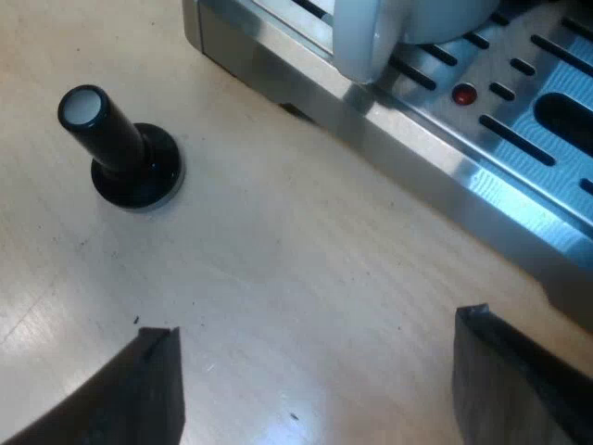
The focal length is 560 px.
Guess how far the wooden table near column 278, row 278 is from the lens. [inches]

11.6in

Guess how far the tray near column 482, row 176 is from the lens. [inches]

9.7in

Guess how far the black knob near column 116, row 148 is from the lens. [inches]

11.0in

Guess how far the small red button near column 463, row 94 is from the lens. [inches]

10.1in

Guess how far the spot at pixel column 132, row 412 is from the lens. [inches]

3.4in

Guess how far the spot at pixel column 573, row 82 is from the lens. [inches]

10.0in

